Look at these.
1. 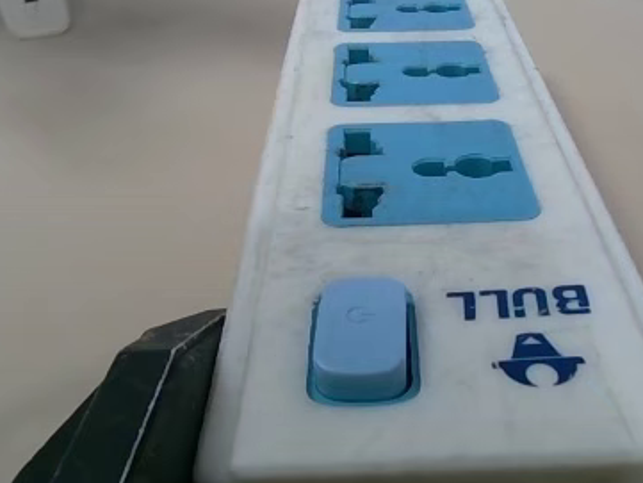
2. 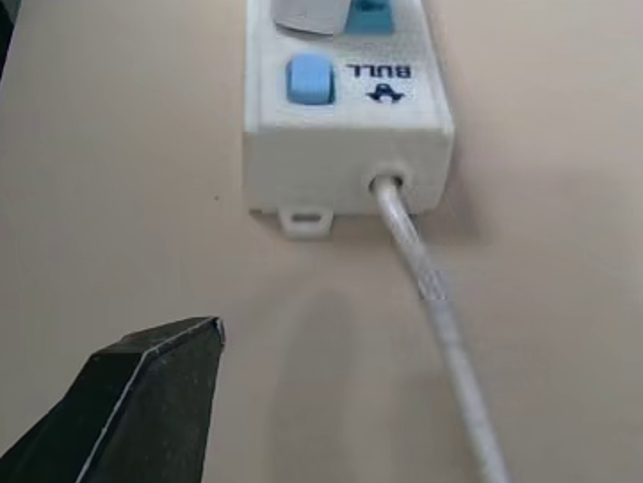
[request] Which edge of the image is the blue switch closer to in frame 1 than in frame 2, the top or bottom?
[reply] Bottom.
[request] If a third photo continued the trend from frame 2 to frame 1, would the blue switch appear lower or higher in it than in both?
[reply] Lower.
